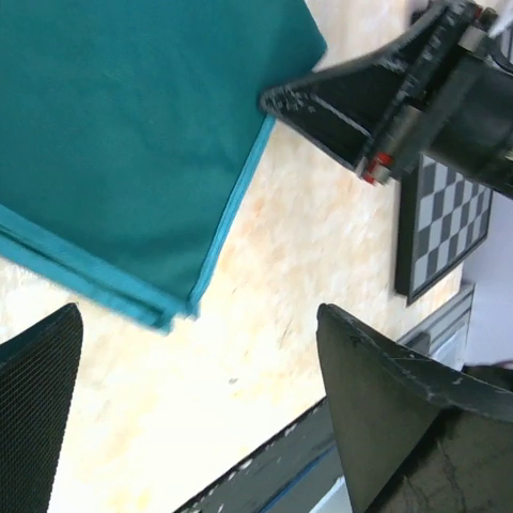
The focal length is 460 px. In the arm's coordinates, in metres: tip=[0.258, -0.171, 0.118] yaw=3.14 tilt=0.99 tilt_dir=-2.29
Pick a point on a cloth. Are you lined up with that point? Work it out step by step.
Cloth: at (51, 120)
Where the gripper would land if it went straight down: (44, 266)
Gap right in the picture ≈ 0.007 m
Gap up in the picture ≈ 0.069 m
Picture right, in the arm's axes = (cos(yaw), sin(yaw)) = (cos(3.14), sin(3.14)) = (-1.000, 0.002)
Picture up, in the arm's axes = (-sin(yaw), cos(yaw)) = (-0.002, -1.000)
Move = gap right × picture right + gap up × picture up = 0.007 × (-1.000, 0.002) + 0.069 × (-0.002, -1.000) = (-0.007, -0.069) m
New position = tip + move = (0.258, -0.171) + (-0.007, -0.069) = (0.251, -0.240) m
Length of the move = √((-0.007)² + (-0.069)²) = 0.069 m
Lined up (within 0.02 m)? 0.069 ≥ 0.02, so no
